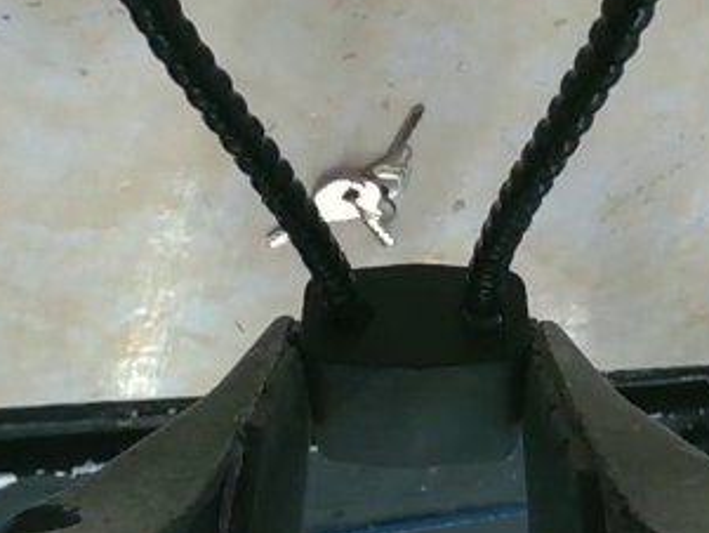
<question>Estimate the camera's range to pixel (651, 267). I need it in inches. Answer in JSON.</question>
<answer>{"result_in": 13.3}</answer>
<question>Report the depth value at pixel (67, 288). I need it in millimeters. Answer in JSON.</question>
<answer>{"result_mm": 251}</answer>
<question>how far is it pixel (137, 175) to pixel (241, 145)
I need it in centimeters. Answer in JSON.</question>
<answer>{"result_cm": 12.8}</answer>
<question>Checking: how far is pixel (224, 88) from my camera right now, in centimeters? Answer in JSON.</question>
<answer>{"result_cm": 10.6}</answer>
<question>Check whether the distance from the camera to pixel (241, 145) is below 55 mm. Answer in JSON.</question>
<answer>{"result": false}</answer>
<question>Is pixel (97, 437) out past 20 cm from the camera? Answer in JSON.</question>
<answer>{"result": true}</answer>
